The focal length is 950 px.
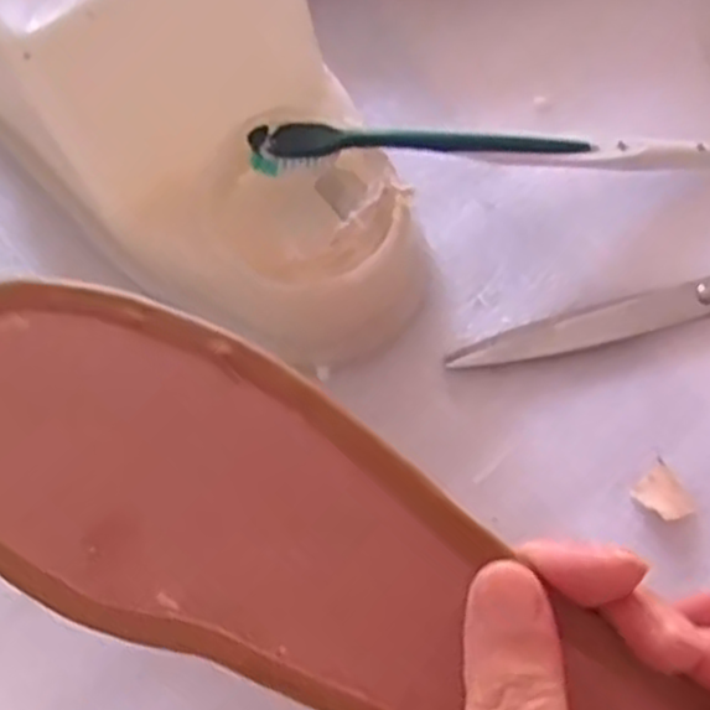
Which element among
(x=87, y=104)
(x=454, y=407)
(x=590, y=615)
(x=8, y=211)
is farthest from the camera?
(x=8, y=211)

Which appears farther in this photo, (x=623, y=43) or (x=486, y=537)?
(x=623, y=43)

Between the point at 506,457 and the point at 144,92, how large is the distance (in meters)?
0.17

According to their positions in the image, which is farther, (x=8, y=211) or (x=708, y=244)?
(x=8, y=211)

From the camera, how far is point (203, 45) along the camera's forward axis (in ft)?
1.02

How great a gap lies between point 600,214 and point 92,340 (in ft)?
0.67

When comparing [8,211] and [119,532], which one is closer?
[119,532]

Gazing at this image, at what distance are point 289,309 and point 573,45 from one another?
17.6cm

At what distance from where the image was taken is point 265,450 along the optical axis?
23.6cm

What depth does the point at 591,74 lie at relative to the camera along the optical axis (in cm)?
39.5

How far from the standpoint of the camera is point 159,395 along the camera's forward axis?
24.3 cm

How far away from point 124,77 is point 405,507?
0.535 feet

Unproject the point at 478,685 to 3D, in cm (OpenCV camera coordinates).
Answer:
(2.7, 7.4, 20.5)

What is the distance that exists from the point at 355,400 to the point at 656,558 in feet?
0.39

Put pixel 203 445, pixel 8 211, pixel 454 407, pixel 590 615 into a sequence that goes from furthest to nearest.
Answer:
pixel 8 211, pixel 454 407, pixel 203 445, pixel 590 615

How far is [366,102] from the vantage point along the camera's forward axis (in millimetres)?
405

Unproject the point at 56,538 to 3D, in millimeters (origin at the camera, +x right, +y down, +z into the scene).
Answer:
(-72, 45, 239)

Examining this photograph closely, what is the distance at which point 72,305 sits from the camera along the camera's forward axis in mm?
253

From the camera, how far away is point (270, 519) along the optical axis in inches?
9.16

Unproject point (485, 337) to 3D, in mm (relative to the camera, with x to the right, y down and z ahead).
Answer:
(48, -6, 348)

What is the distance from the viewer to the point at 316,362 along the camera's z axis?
1.147 feet

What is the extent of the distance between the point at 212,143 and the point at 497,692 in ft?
0.67

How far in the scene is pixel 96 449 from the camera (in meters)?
0.24
